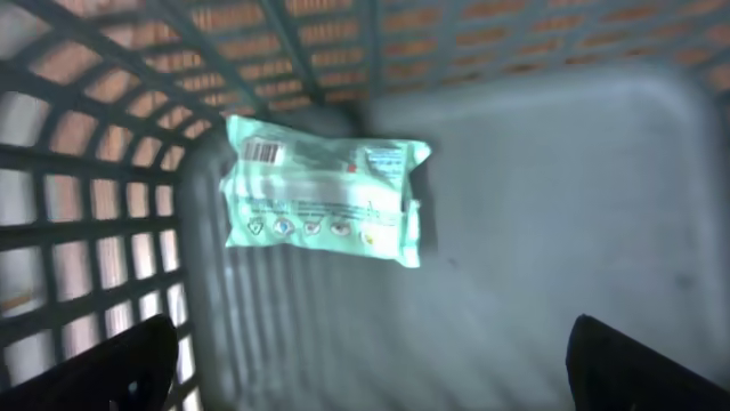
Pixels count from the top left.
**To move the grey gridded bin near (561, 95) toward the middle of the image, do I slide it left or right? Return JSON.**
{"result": "left"}

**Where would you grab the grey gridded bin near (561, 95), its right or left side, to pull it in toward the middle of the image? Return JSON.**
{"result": "left"}

